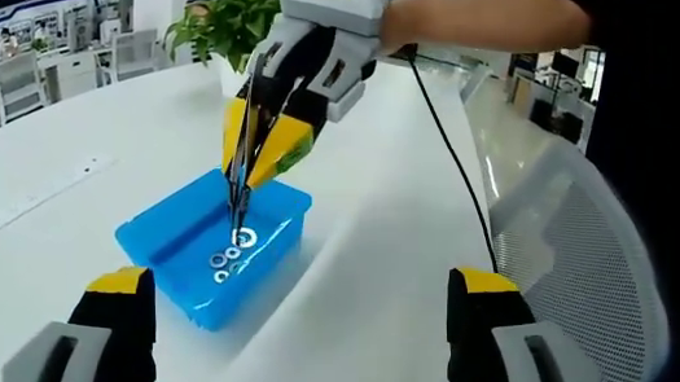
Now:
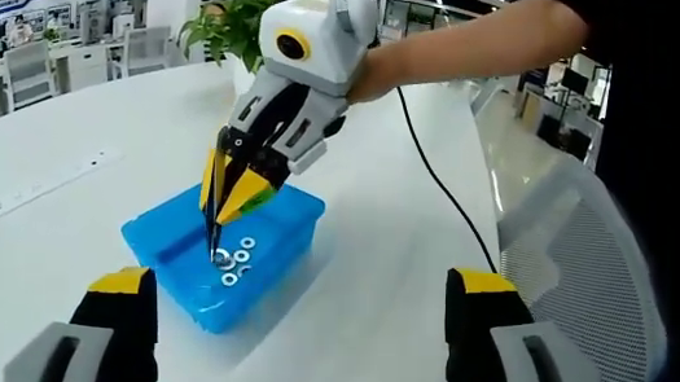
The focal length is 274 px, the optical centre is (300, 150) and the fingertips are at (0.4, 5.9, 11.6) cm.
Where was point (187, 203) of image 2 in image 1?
[181, 202]
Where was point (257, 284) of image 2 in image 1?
[249, 280]
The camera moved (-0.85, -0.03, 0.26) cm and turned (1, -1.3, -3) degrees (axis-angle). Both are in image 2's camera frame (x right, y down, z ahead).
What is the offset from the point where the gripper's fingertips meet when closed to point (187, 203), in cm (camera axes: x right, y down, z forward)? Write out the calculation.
In image 1: (181, 202)
Lens distortion: small
Corrected for the turn = (181, 202) rotated by (-1, 1.3, 3) degrees = (185, 200)
Shift in y = 200 - 203 = -3 px, too small to triangulate
Estimated depth ≈ 26.3 cm
Right of the camera ≈ -11.7 cm
Down from the camera ≈ 5.6 cm
Offset = (right, down, depth) - fingertips = (-11.7, 5.6, 26.3) - (0.4, 5.9, 11.6) = (-12.1, -0.3, 14.7) cm
Between the fingers? no
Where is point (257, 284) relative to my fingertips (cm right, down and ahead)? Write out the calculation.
In image 1: (249, 280)
Lens distortion: too large to triangulate
Estimated depth ≈ 20.2 cm
Right of the camera ≈ -3.5 cm
Down from the camera ≈ 10.9 cm
Offset = (right, down, depth) - fingertips = (-3.5, 10.9, 20.2) - (0.4, 5.9, 11.6) = (-3.9, 5.0, 8.6) cm
Between the fingers? no
